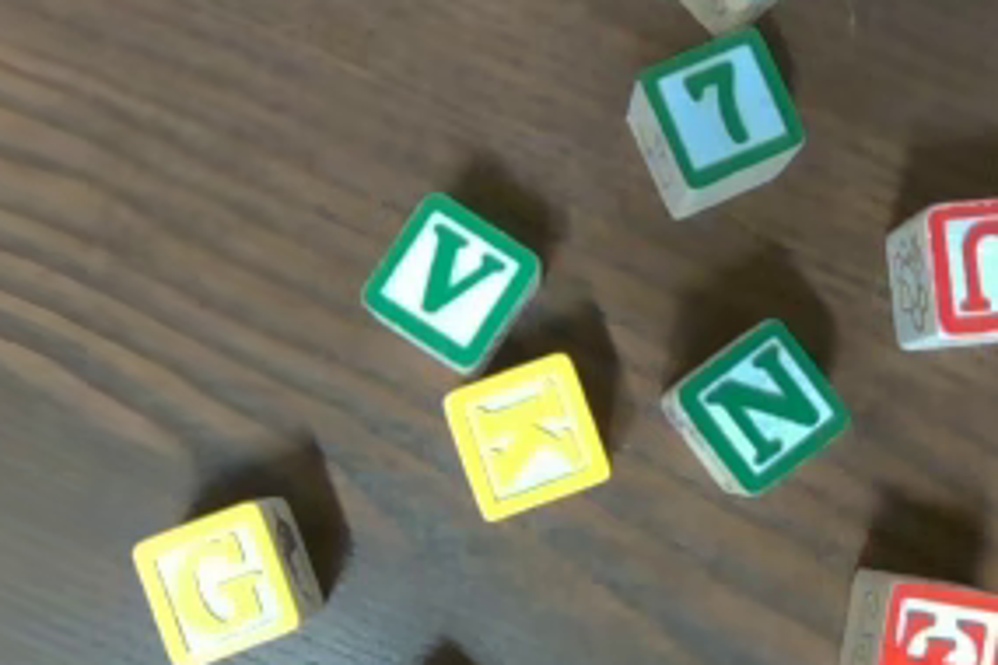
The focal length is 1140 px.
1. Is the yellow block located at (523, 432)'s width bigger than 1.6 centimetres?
Yes.
